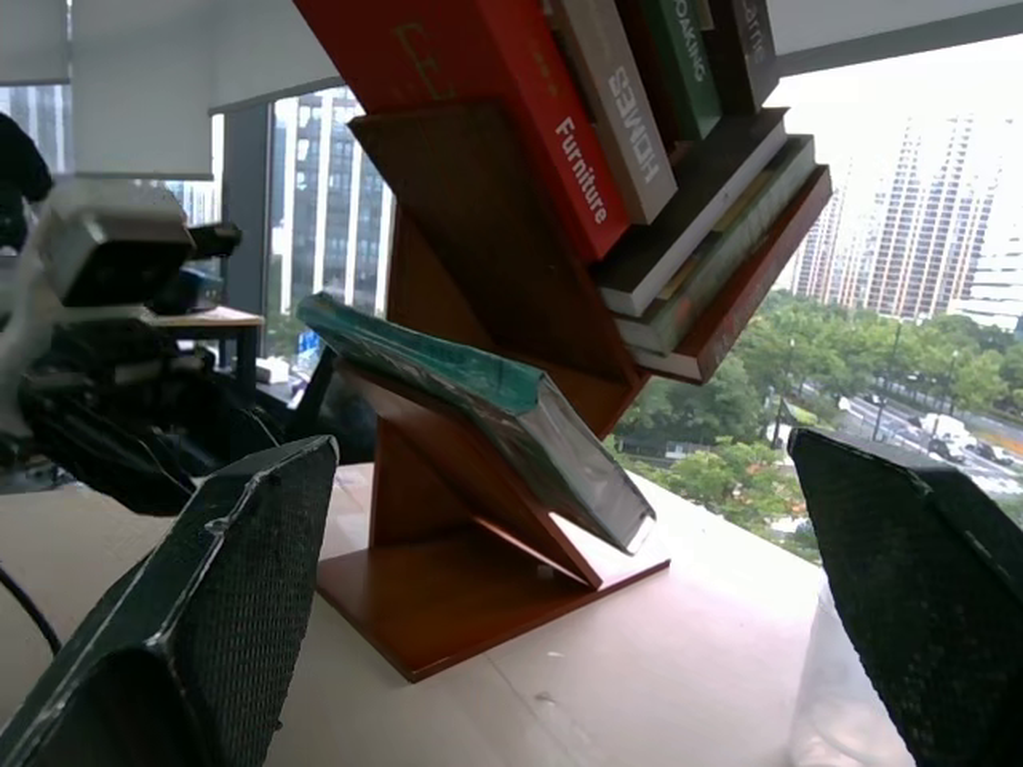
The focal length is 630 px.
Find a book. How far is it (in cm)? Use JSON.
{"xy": [723, 163], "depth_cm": 36.3}
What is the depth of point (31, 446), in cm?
23.1
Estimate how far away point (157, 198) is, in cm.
23.8
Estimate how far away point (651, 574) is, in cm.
57.8
